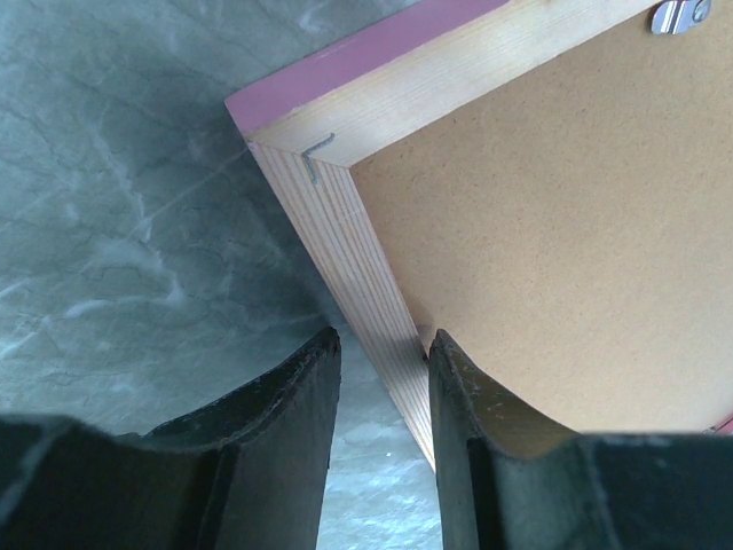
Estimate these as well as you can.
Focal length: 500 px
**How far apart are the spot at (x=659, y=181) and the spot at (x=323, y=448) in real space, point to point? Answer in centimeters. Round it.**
About 14 centimetres.

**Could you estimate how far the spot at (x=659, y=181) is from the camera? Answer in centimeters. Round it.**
About 16 centimetres.

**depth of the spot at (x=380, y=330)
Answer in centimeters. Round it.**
About 14 centimetres.

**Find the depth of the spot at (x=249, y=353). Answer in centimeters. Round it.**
About 14 centimetres.

